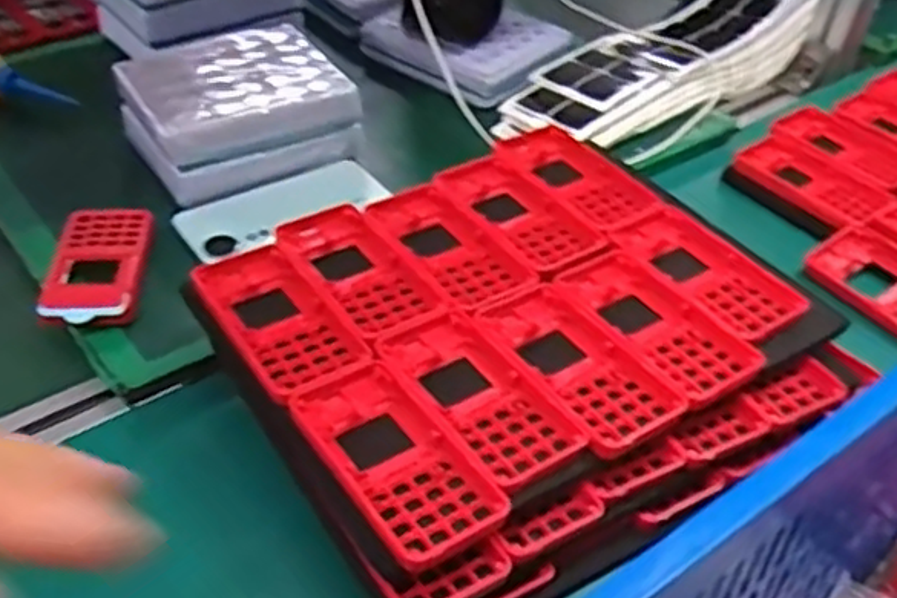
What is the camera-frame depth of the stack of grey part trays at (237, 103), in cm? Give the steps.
Edges: (133, 147), (355, 83)
Actual size across the line of sight ≈ 19.8 cm
Size in pixels = sqrt((355 - 133)^2 + (147 - 83)^2) = 231 px
Focal length ≈ 880 px
Distance from the camera = focal length * actual size / size in pixels = 880 * 19.8 / 231 = 75.4 cm
